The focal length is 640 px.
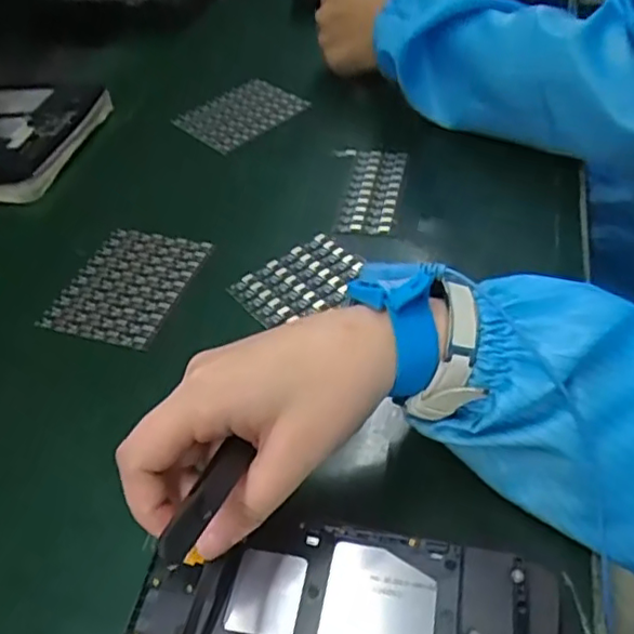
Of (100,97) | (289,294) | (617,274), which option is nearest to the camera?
(289,294)

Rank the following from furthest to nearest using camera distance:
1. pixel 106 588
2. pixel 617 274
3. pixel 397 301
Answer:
pixel 617 274 → pixel 106 588 → pixel 397 301

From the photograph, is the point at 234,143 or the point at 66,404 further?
the point at 234,143

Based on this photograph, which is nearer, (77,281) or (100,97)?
(77,281)

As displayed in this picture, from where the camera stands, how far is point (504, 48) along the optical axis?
42.6 centimetres

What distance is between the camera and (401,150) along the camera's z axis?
494mm

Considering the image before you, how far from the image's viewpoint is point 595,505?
10.35 inches

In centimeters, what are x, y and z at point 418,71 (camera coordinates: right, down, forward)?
(7.4, -17.9, 47.0)

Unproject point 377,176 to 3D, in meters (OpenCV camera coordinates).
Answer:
(0.045, -0.104, 0.479)

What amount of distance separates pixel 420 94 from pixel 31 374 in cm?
33.7

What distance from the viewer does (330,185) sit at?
49.9 cm

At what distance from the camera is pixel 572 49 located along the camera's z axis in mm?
397

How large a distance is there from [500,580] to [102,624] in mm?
169

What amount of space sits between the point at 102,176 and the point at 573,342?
1.370 feet

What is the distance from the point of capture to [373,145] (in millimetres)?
502

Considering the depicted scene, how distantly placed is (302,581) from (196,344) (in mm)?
160

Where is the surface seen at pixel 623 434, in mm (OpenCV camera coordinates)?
(120, 46, 252)

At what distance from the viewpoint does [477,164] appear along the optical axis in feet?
1.540

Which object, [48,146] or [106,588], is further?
[48,146]

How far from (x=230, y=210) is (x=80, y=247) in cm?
11.6

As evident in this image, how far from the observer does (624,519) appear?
10.32 inches

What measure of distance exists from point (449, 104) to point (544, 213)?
0.115 meters

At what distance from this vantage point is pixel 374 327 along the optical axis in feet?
0.803
